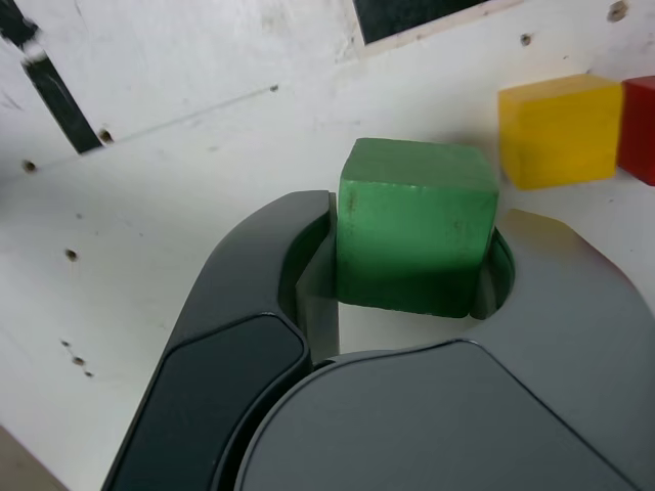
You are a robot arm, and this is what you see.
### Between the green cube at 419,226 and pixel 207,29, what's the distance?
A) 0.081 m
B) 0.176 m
B) 0.176 m

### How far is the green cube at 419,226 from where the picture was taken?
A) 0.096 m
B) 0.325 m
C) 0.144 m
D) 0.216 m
A) 0.096 m

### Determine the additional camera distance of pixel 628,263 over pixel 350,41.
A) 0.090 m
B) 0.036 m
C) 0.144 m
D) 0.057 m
B) 0.036 m

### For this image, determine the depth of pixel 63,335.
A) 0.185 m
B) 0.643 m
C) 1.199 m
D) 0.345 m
D) 0.345 m

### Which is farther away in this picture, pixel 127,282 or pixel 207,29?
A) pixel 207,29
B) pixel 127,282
B) pixel 127,282

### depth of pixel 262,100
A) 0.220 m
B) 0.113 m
A) 0.220 m

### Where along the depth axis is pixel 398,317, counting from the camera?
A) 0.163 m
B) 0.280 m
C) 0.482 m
B) 0.280 m

